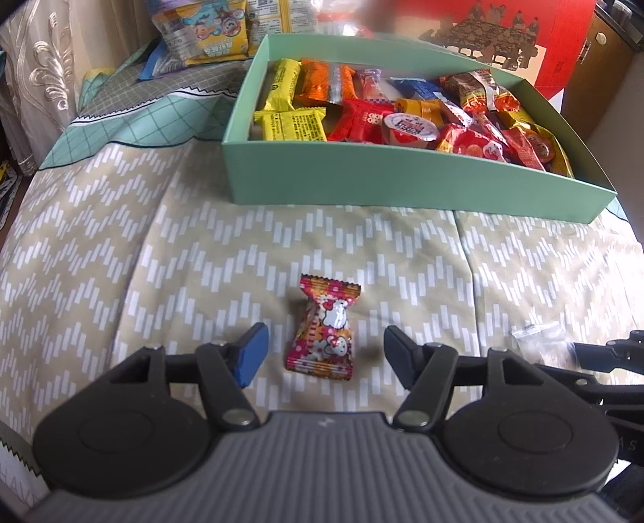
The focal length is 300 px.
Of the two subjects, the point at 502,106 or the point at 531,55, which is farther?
the point at 531,55

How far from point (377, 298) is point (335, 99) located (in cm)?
20.1

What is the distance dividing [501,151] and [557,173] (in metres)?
0.12

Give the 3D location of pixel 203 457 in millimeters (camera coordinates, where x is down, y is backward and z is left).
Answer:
(39, -46, 24)

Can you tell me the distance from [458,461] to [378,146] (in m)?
0.17

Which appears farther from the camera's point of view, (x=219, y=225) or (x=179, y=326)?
(x=219, y=225)

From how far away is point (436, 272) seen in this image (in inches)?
7.83

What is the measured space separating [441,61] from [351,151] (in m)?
0.28

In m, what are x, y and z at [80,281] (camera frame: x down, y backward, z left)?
(0.017, -0.169, 0.182)

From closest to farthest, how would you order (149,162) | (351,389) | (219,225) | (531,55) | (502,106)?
1. (351,389)
2. (219,225)
3. (149,162)
4. (502,106)
5. (531,55)

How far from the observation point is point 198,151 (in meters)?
0.24

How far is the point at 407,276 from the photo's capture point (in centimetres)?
19.7

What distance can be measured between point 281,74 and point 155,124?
14.8 centimetres

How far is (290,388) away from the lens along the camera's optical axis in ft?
0.50

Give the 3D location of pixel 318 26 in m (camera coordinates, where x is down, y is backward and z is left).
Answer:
(-0.334, -0.336, 0.008)

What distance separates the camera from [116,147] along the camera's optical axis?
0.23 m

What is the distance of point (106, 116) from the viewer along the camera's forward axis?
28.5 centimetres

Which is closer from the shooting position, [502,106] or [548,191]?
[548,191]

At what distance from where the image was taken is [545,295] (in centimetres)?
19.6

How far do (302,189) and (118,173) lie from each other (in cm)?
18.4

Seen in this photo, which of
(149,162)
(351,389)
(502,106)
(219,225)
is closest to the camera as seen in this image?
(351,389)

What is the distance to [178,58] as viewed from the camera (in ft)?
1.09

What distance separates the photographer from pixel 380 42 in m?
0.30
